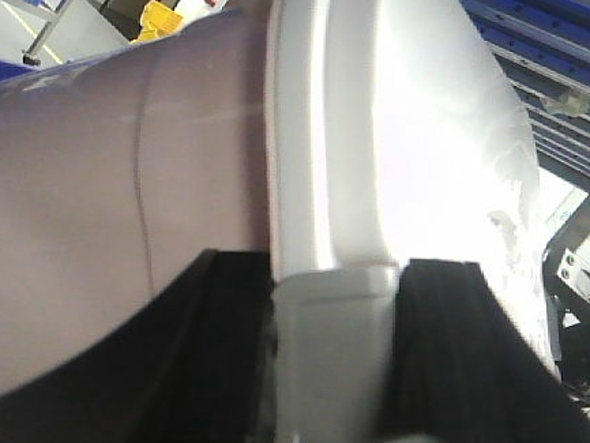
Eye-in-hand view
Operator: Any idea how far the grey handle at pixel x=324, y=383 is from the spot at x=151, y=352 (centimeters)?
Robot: The distance is about 2.8 centimeters.
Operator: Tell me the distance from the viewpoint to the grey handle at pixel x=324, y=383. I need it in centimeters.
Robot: It's about 10.3 centimeters away.
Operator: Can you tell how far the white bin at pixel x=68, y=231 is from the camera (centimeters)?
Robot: Around 17.0 centimeters.
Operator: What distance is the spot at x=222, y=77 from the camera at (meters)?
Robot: Around 0.148 meters.
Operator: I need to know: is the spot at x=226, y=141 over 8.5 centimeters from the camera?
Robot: yes
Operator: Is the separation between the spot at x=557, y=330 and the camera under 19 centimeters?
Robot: no
